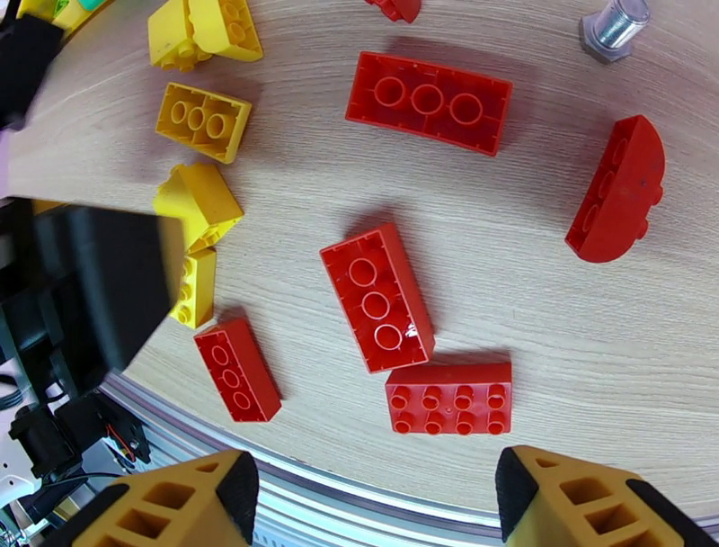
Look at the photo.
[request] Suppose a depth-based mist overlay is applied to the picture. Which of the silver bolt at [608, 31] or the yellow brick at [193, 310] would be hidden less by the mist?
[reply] The silver bolt.
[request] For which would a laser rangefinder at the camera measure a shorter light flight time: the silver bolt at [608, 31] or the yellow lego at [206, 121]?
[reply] The silver bolt.
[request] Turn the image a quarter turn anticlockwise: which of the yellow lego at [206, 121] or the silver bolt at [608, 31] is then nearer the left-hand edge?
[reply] The silver bolt.
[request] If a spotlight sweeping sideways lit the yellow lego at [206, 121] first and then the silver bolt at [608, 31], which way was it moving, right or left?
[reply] Right.
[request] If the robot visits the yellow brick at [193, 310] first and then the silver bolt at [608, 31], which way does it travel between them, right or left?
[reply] Right.
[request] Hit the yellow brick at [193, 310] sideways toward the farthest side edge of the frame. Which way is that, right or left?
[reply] Right.
